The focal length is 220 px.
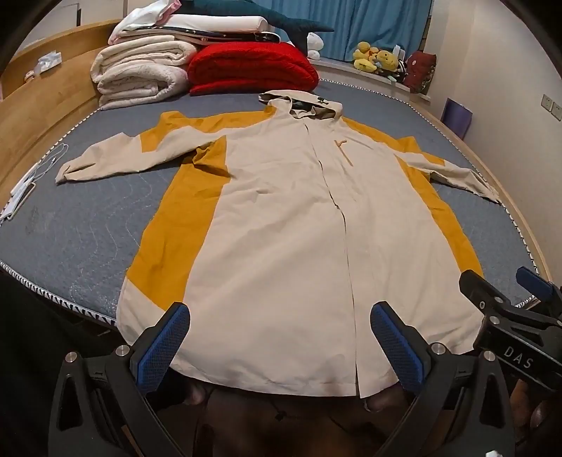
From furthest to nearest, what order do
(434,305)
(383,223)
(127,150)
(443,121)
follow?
(443,121) > (127,150) > (383,223) > (434,305)

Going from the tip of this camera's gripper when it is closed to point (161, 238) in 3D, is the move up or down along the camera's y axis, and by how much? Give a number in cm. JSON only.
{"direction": "up", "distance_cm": 3.4}

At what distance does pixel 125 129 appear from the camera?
54.9cm

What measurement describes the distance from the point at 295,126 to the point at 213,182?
0.320 meters

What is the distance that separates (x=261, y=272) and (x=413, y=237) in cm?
27.3

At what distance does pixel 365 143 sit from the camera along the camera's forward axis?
544 mm

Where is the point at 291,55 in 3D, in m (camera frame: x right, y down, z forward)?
(0.047, -0.763, 0.658)

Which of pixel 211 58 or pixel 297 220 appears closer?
pixel 297 220

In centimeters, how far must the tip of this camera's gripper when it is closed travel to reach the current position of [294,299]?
12.7

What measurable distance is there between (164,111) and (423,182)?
0.910 meters

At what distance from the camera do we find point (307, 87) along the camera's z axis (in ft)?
2.578

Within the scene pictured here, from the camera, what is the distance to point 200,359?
20.1 cm

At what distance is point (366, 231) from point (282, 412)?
1.709ft

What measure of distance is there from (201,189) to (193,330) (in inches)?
9.49

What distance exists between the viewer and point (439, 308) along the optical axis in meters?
0.253

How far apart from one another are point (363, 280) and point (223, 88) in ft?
3.122

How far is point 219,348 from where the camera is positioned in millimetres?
209

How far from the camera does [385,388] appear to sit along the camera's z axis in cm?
19.1

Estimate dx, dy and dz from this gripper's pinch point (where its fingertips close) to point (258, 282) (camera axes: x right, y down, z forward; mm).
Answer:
(-26, 20, 129)

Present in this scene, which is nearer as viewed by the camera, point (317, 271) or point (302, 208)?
point (317, 271)

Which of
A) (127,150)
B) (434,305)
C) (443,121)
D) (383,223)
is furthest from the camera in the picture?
(443,121)

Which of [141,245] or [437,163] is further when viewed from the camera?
[437,163]

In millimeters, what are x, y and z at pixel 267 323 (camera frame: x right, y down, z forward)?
(-14, 97, 231)

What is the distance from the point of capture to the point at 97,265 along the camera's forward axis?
24.8 centimetres

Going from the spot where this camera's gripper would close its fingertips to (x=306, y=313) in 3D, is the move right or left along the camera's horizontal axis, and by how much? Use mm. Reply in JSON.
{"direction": "right", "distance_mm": 32}

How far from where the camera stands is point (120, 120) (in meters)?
0.609

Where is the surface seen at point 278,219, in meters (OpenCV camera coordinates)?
(-0.003, -0.028, 0.326)
